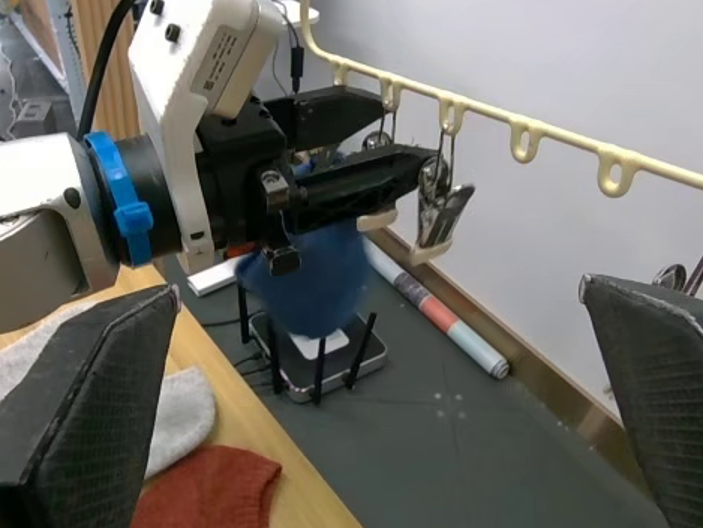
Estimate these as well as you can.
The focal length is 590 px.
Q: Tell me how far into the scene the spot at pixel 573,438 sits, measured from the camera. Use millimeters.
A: 1151 mm.
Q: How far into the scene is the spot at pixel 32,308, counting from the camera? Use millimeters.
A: Its depth is about 202 mm.
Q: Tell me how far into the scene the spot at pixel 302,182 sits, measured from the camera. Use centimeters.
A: Depth: 22.6 cm.
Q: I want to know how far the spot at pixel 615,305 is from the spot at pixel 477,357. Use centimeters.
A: The distance is about 117.9 cm.
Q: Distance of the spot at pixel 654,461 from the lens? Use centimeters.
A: Depth: 8.7 cm.
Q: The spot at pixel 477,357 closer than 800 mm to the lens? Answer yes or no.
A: no
